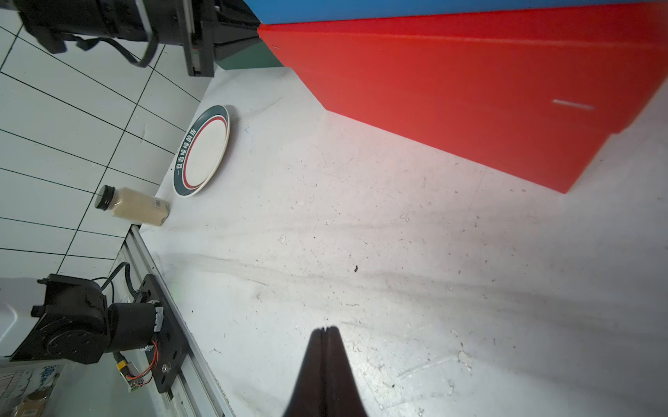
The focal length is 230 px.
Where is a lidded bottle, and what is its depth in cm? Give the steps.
Location: (132, 207)
Endpoints: (127, 219), (136, 191)
Span in pixels = sqrt((136 - 127)^2 + (219 - 191)^2) = 29 px
Actual span: about 5.4 cm
Depth = focal length * actual span / span in pixels = 230 * 5.4 / 29 = 42.8 cm
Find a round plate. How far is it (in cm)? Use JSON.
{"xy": [202, 152], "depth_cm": 47.1}
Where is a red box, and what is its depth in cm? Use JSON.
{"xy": [452, 82], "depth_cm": 12.7}
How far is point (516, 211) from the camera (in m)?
0.169
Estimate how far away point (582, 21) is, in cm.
7.7
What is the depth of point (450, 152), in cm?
20.5
